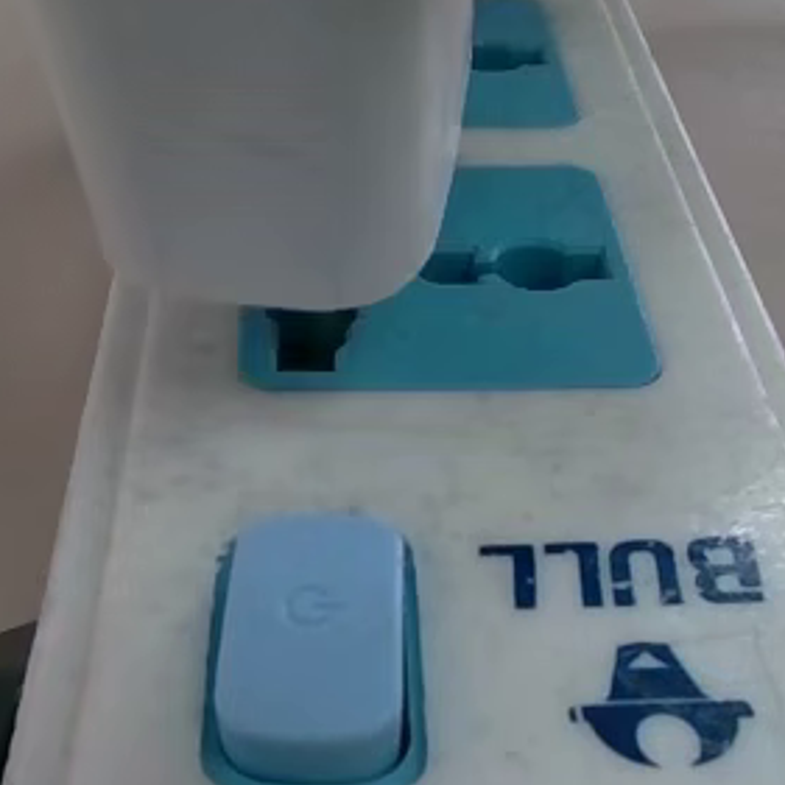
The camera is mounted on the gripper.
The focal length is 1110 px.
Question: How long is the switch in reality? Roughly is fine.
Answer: 17 millimetres

